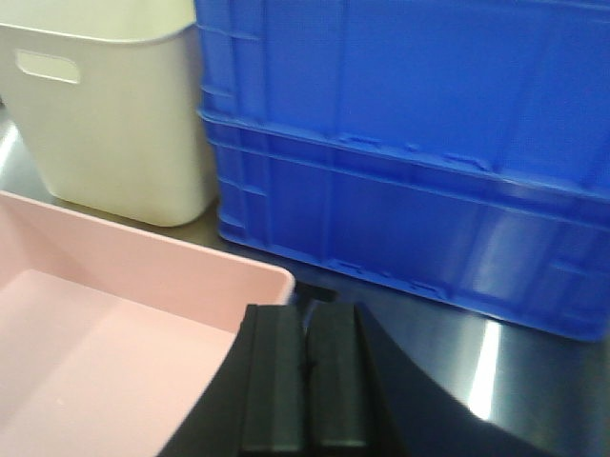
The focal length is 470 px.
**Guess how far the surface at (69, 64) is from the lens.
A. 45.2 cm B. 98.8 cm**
A

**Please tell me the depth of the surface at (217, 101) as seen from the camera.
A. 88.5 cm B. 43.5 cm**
B

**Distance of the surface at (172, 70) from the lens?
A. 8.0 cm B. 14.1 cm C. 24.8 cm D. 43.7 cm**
D

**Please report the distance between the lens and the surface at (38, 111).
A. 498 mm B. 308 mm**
A

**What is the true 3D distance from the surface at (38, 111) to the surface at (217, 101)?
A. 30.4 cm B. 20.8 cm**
B

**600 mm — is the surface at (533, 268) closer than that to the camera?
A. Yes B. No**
A

